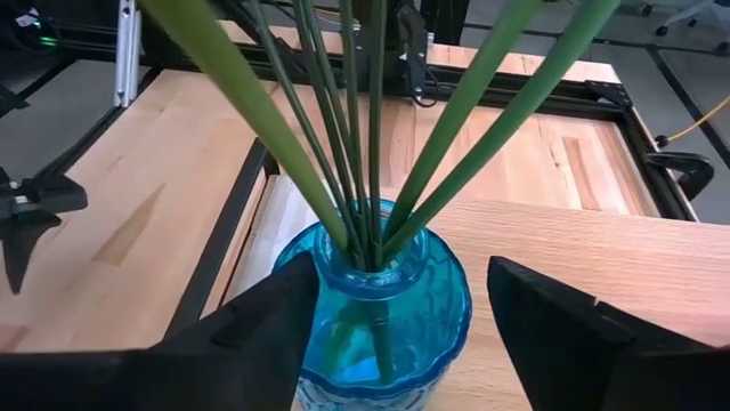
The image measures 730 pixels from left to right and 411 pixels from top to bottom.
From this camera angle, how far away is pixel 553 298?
76 millimetres

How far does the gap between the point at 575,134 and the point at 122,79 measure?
0.624 metres

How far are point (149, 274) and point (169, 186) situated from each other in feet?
0.356

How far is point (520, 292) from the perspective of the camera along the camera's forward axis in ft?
0.280

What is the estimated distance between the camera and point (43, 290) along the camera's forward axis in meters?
0.329

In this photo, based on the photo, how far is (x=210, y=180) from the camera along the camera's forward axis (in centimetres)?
41.7

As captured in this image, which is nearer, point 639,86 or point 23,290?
point 23,290

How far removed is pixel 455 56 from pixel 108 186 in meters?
0.519

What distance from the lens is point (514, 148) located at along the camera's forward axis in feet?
1.596

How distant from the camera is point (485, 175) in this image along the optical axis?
454 mm

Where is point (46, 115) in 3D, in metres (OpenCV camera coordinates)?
(-0.427, -0.117, 0.478)

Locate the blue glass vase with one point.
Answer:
(382,308)

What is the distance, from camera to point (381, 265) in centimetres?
10.0

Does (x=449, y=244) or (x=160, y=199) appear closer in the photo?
(x=449, y=244)

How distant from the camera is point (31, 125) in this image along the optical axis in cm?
46.4

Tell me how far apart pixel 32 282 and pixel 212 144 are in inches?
8.65

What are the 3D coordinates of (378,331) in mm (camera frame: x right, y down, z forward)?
(2, 33, 98)

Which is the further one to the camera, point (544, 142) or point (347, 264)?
point (544, 142)
